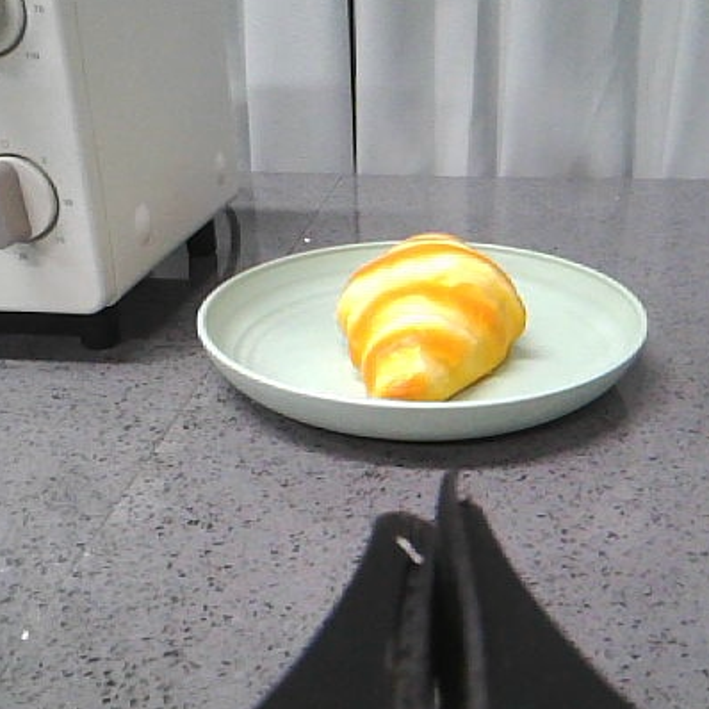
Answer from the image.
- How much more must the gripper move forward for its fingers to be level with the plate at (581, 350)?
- 0.273 metres
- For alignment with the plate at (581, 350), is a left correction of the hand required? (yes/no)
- No
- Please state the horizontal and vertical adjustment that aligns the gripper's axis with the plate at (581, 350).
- Right: 0.071 metres, down: 0.074 metres
